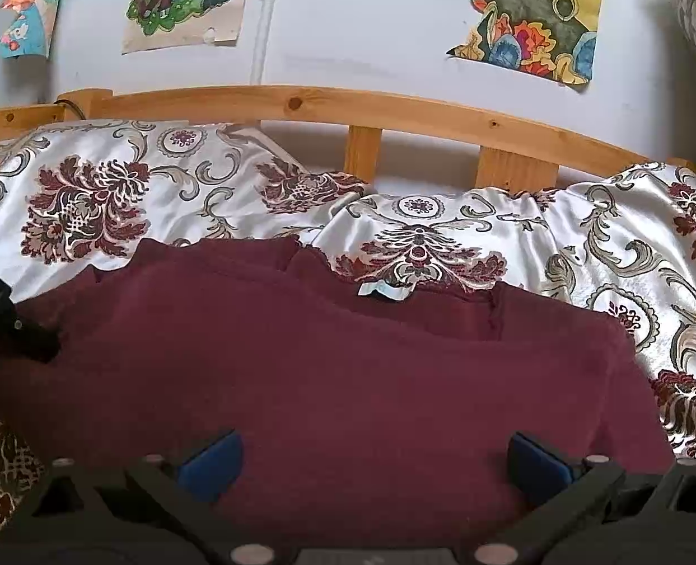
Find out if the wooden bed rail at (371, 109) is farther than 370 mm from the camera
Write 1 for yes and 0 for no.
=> 1
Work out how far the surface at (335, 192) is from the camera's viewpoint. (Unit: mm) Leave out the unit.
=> 544
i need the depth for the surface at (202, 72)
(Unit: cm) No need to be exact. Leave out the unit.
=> 63
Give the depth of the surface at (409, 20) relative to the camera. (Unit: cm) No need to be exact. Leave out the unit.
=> 56
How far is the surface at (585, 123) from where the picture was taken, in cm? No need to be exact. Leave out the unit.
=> 56
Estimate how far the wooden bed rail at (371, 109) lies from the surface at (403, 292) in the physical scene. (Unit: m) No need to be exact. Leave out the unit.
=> 0.35
